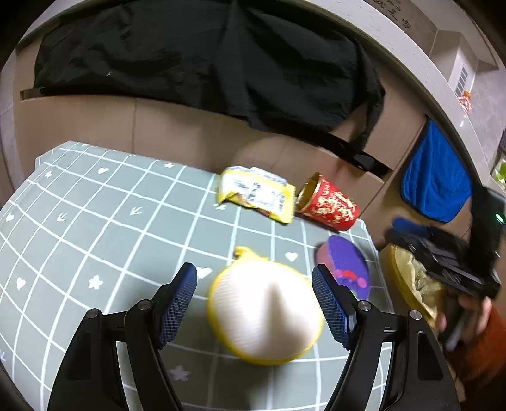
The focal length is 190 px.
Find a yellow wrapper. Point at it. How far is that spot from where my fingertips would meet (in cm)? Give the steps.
Where the fingertips would meet: pixel (253, 264), depth ≈ 13.1 cm
Yellow wrapper: pixel (256, 196), depth ≈ 25.7 cm
Forward = object depth − fingertip depth = 25.7 − 13.1 = 12.6 cm
Right of the fingertips ≈ 0.4 cm
Down from the fingertips ≈ -5.8 cm
Total distance = √(forward² + right² + down²) = √(12.6² + 0.4² + (-5.8)²) = 13.9 cm
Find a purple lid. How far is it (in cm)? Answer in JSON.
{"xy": [344, 265], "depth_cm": 20.4}
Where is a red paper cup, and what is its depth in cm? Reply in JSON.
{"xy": [329, 207], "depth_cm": 25.5}
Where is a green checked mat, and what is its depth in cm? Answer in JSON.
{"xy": [94, 228], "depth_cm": 15.8}
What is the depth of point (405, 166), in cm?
26.8
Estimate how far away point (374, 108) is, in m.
0.20
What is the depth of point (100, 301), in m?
0.12
